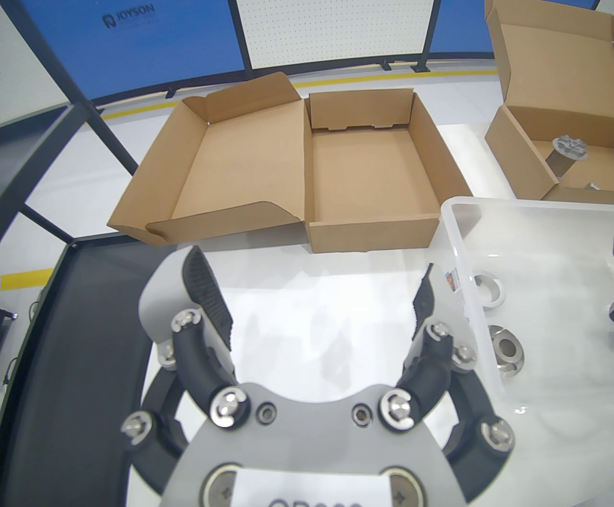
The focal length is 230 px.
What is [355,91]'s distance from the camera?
0.42m

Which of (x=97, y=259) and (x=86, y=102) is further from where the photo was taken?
(x=97, y=259)

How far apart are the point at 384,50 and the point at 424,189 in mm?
1527

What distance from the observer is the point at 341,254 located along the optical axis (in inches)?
12.63

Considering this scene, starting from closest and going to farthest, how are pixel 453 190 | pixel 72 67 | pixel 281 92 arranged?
pixel 453 190 < pixel 281 92 < pixel 72 67

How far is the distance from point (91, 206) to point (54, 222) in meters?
0.19

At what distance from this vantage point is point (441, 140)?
345 mm

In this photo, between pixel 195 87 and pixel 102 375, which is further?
pixel 195 87

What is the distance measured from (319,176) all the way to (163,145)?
0.26 meters

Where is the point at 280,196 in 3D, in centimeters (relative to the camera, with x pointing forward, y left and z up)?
(31.5, 3.1, 8.0)

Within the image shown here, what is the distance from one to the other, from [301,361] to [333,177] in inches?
11.87

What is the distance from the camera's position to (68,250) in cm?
62.6

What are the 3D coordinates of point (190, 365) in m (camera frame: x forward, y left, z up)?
(0.076, 0.038, -0.037)

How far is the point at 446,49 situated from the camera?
134.9 centimetres

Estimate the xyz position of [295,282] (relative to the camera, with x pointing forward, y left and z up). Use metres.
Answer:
(0.305, 0.011, -0.036)

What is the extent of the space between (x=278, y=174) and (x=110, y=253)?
0.57 meters

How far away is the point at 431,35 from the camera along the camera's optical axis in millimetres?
1261

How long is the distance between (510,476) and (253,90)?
63.2cm

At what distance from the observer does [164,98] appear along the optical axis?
1604mm

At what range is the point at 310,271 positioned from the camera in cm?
31.2

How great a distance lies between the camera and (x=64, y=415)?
0.41 metres

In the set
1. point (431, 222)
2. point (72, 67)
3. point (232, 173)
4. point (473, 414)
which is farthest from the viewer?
point (72, 67)

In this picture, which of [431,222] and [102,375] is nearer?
[431,222]
